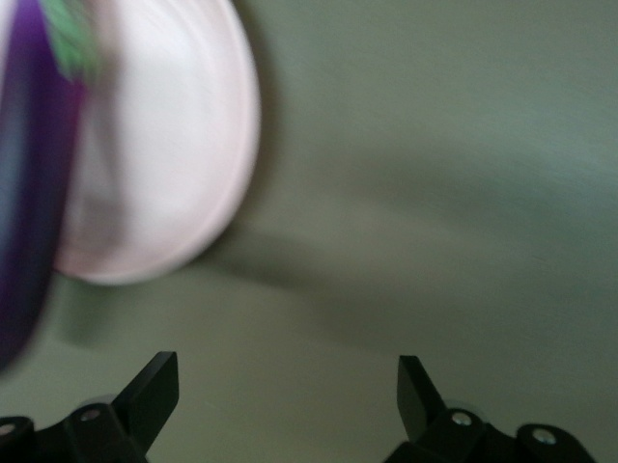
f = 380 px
> how far ahead along the gripper direction is the plate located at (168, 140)
2.3in
> In the wrist-mounted camera's picture, how far above or below the tool's aim does the plate appear?
4.4in up
> How far is the plate displaced sideways from the gripper fingers?
2.8in left
> Looking down the gripper's axis, how far ahead of the tips is the eggplant?
0.8in
> How far vertically does the eggplant sit from the gripper's forward line, in the gripper's own frame?
4.9in up
